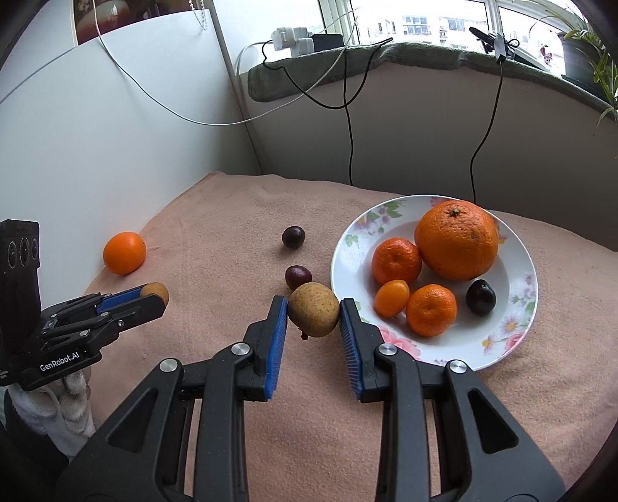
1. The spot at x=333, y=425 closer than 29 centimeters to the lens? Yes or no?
Yes
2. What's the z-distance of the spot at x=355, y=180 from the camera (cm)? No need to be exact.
46 centimeters
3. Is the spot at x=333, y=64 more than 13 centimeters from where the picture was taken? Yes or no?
Yes
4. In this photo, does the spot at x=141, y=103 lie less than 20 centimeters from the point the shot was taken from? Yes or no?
No
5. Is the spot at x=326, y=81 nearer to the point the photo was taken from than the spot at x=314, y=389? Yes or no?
No
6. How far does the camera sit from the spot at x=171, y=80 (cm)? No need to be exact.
31 centimeters
